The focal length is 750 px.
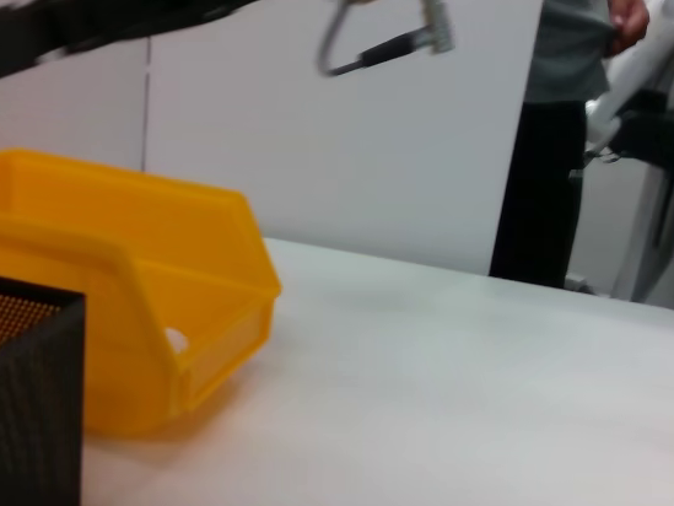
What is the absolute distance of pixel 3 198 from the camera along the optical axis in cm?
52.8

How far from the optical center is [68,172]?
52.5 centimetres

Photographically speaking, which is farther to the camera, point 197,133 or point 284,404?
point 197,133

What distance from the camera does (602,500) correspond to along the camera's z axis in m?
0.424

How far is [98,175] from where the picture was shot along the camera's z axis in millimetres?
518

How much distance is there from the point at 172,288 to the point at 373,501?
209 millimetres

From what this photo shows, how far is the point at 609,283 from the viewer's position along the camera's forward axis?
253.5 centimetres

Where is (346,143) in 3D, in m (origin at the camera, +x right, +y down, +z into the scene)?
(0.011, -0.119, 0.807)

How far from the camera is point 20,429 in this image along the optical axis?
0.974 feet

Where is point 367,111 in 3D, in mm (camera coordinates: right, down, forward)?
(33, -151, 793)

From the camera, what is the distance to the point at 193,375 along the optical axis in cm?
39.8

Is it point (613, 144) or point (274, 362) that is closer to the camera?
point (274, 362)

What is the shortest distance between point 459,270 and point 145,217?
0.420 metres

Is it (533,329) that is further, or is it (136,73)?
(136,73)

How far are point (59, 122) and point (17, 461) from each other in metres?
0.545

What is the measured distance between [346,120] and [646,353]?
14.69 inches

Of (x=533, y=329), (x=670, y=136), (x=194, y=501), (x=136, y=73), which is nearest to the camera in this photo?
(x=194, y=501)

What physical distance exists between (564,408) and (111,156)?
538 millimetres

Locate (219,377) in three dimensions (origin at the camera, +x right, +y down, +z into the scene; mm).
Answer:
(-68, 72, 434)

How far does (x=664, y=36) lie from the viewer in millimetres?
1779

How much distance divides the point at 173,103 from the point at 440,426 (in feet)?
1.655

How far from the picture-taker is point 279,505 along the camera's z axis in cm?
38.3

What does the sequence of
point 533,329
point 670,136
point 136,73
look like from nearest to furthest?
point 533,329
point 136,73
point 670,136
